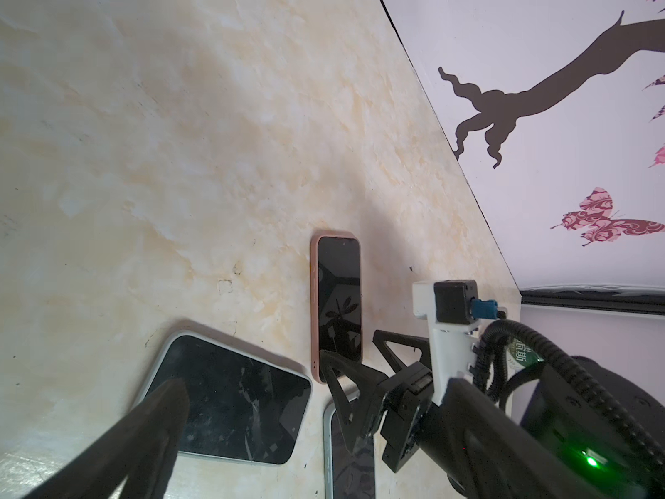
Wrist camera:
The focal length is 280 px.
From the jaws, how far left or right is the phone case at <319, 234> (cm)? 0.8 cm right
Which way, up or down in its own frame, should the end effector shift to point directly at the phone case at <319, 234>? down
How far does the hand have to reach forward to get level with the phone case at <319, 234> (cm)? ~22.1 cm
